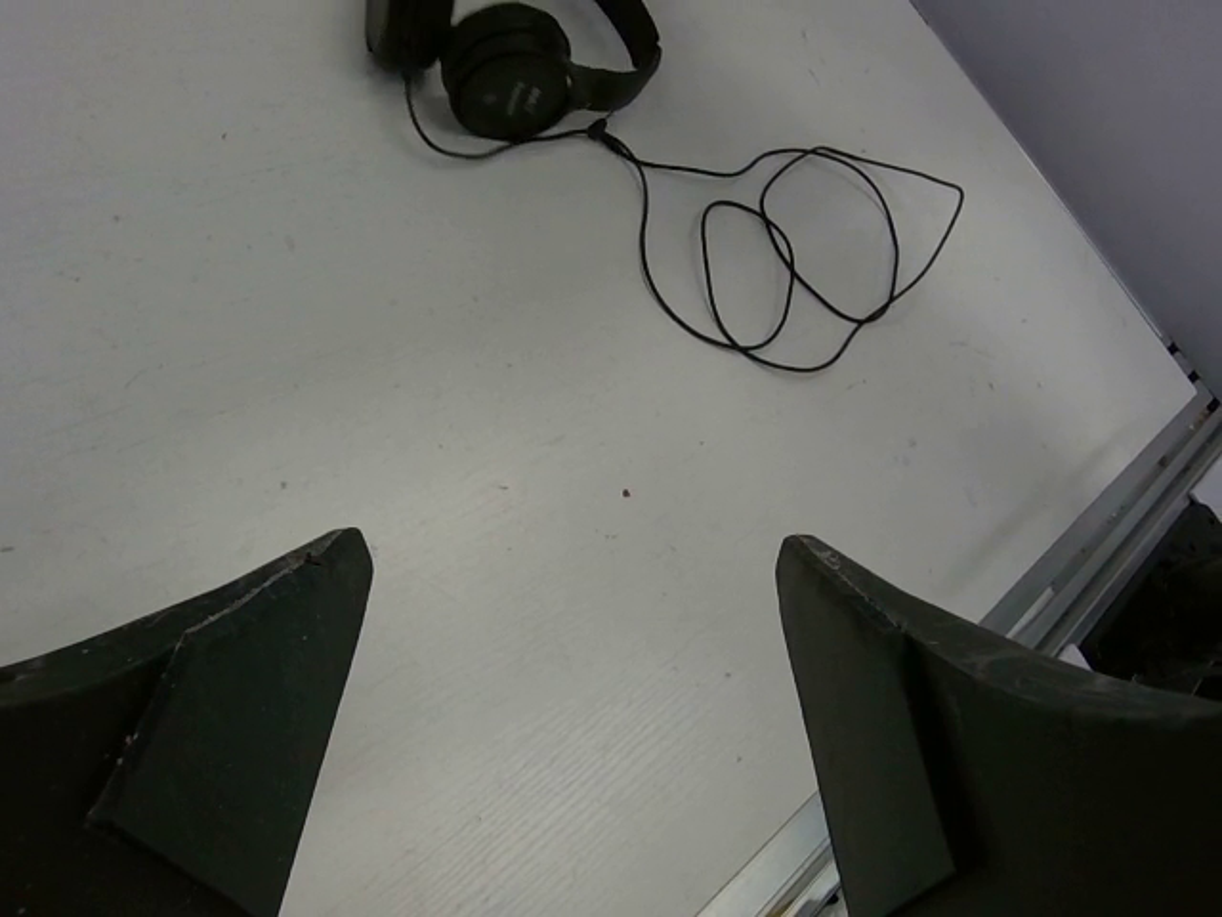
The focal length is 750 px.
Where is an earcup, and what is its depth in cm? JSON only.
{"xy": [506, 56], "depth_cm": 37.1}
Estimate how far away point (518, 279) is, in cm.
39.1
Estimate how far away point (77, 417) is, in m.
0.288
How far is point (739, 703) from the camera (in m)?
0.356
